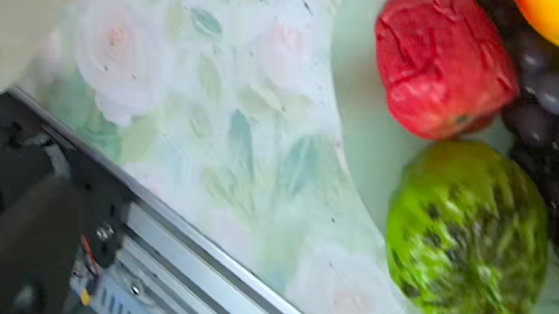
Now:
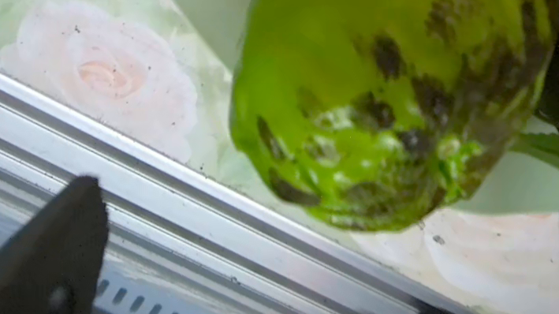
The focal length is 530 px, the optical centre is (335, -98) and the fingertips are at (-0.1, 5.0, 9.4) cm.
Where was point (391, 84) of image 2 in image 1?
[436, 223]
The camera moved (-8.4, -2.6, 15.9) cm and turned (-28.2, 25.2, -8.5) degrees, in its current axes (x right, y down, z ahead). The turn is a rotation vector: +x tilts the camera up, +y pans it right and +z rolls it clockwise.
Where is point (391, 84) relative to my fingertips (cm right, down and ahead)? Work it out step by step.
Match in image 1: (436, 223)
Lens distortion: small
With the camera's turn undone = (436, 223) rotated by (28.2, -25.2, 8.5) degrees = (172, -75)
Parallax in x = 172 - 391 = -219 px
Pixels from centre = 172 - 335 = -163 px
Depth = (focal length * move right - pixels from centre * move ahead) / parallax = (530 * (-8.4) - (-163) * 15.9) / (-219) = (-4452 - (-2591.7)) / (-219) = -1860.3 / (-219) = 8.5 cm
Right of the camera: about 0.9 cm
Down from the camera: about 2.7 cm
Offset = (right, down, depth) - fingertips = (0.9, 2.7, 8.5) - (-0.1, 5.0, 9.4) = (1.0, -2.3, -0.9) cm
Would the fingertips close on that exact spot? no
